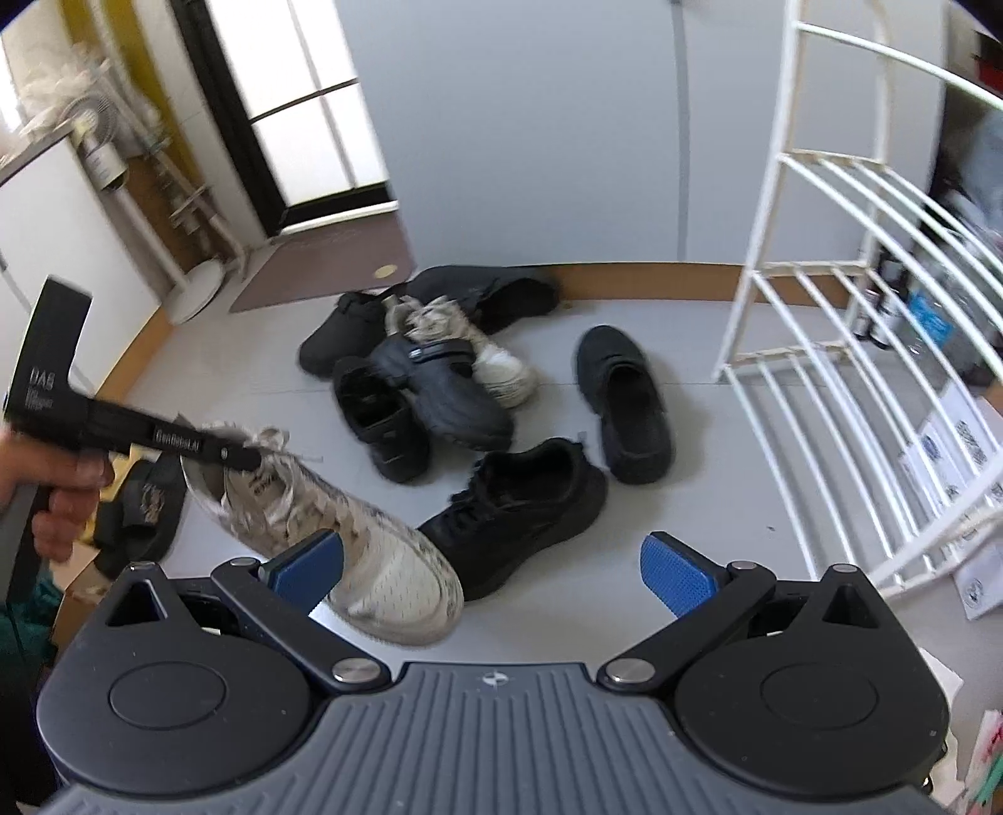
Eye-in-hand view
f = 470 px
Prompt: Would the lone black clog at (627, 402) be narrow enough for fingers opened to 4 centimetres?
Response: No.

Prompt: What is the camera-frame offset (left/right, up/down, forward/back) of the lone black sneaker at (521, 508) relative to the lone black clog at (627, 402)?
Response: 14.9 centimetres to the left / 12.0 centimetres down / 11.3 centimetres back.

